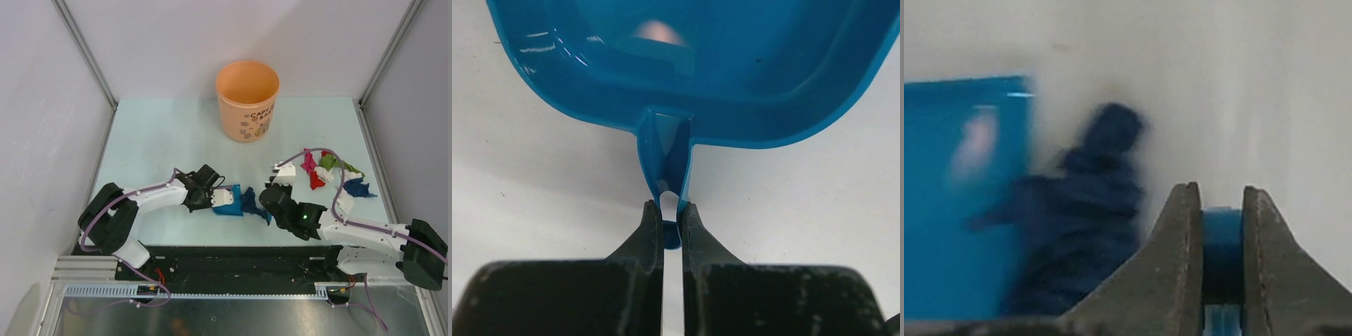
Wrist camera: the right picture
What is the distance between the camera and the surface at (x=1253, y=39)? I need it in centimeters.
Around 28.9 centimeters.

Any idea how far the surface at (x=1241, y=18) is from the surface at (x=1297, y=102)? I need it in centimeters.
Around 4.6 centimeters.

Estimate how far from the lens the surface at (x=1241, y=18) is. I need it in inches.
Around 11.5 inches.

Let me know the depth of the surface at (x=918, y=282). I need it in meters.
Around 0.296 meters.

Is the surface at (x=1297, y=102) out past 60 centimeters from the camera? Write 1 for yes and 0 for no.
0

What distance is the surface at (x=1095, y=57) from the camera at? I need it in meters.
Around 0.303 meters.

